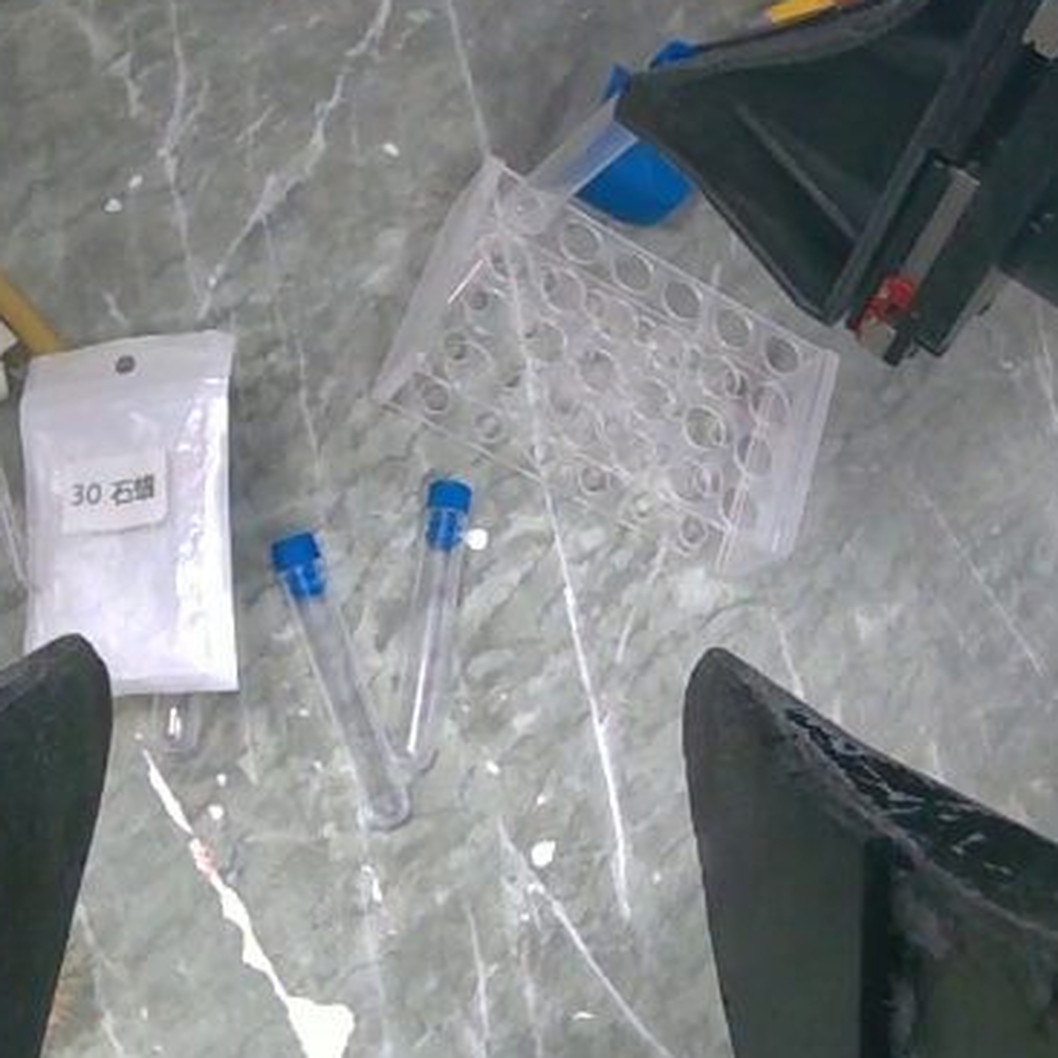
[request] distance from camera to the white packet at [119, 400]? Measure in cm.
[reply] Its depth is about 32.7cm.
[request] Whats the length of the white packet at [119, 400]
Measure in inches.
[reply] Somewhere around 3.7in.
